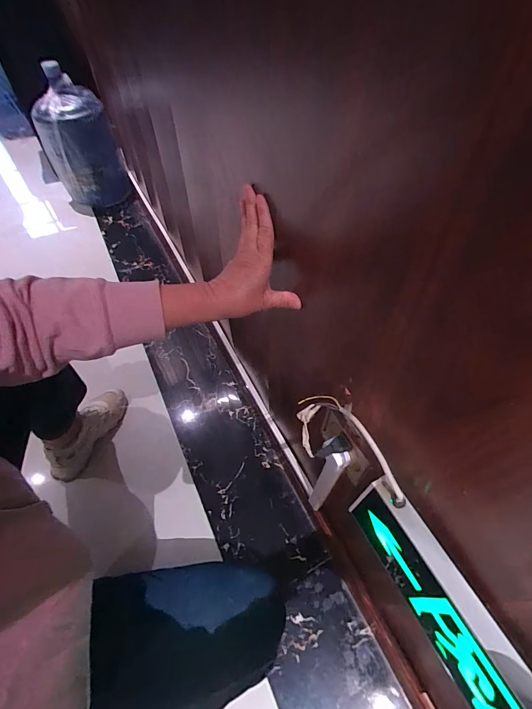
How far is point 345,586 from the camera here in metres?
0.65

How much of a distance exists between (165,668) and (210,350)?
0.72 m

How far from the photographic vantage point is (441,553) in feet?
1.01

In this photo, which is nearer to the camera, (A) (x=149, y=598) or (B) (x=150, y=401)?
(A) (x=149, y=598)

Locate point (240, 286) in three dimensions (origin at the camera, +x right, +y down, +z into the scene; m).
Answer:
(-0.030, -0.082, 0.402)

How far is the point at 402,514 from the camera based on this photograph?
32.4 centimetres

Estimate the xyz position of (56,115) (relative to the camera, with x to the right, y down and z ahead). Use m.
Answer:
(-0.741, -0.842, 1.184)

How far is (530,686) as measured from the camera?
0.841 feet

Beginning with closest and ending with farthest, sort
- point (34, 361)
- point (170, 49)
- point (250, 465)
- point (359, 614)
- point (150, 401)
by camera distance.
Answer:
1. point (34, 361)
2. point (359, 614)
3. point (250, 465)
4. point (150, 401)
5. point (170, 49)

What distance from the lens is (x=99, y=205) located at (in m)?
1.40

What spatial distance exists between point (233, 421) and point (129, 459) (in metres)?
0.27

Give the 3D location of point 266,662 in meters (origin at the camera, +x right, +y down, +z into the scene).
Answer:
(0.001, 0.427, 0.464)

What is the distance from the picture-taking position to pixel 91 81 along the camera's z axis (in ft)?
4.24

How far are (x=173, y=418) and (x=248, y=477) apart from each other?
25.6cm

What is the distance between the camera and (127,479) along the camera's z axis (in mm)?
793

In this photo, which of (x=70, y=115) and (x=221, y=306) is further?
(x=70, y=115)

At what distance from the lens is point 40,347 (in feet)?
1.16

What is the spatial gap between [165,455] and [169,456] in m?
0.01

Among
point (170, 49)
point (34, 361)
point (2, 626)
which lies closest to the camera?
point (2, 626)

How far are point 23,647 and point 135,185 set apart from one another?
1.60 metres

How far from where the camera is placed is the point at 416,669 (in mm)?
517

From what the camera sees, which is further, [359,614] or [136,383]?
[136,383]

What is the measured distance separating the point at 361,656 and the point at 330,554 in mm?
160
